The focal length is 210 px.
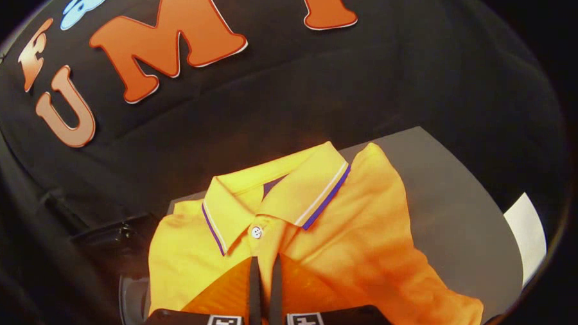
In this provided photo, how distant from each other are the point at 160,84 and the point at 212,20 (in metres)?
0.248

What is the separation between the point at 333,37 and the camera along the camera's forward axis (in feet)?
1.527

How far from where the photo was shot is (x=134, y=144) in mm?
543

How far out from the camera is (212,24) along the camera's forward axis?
0.379m

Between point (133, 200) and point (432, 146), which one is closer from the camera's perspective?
point (432, 146)

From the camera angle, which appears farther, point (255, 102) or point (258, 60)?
point (255, 102)

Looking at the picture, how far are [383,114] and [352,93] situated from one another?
15.8 cm

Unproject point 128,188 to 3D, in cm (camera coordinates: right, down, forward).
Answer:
(-65.1, 11.7, 65.4)

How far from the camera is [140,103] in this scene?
464mm

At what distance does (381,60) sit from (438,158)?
492mm

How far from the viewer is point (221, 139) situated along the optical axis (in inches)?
23.92

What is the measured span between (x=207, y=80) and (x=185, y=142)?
234 millimetres

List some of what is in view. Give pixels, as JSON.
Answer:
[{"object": "grey worktop", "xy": [446, 193]}, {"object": "shirt", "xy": [363, 238]}]

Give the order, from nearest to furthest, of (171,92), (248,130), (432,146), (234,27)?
(432,146) → (234,27) → (171,92) → (248,130)

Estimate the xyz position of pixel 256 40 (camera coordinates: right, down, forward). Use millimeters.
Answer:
(-72, -362, 441)

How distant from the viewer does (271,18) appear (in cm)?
40.4

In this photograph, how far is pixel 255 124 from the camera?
60.3cm

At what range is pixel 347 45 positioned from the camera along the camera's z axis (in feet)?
1.595
